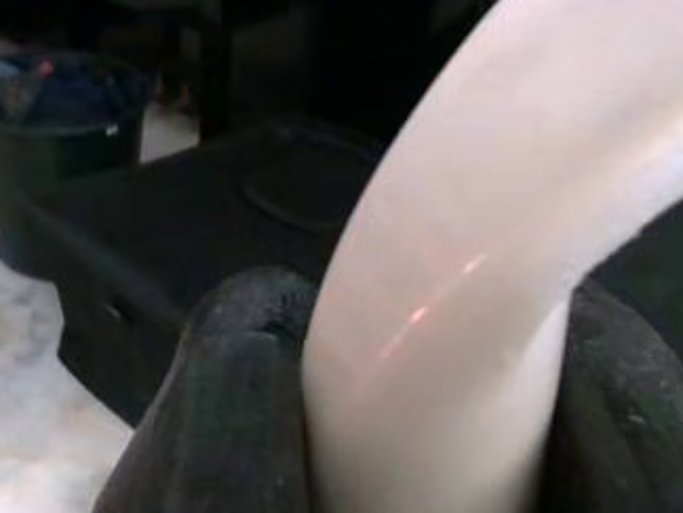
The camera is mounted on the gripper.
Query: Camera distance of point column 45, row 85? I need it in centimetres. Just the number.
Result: 116.9
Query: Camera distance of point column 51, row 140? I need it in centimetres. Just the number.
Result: 108.4
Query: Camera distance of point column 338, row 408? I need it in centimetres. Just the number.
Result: 6.4
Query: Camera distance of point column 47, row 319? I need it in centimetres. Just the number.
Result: 117.2
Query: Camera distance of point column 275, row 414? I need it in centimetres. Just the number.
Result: 6.5
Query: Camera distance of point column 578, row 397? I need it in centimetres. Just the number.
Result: 6.6
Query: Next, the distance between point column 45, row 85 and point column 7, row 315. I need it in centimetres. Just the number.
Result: 32.1
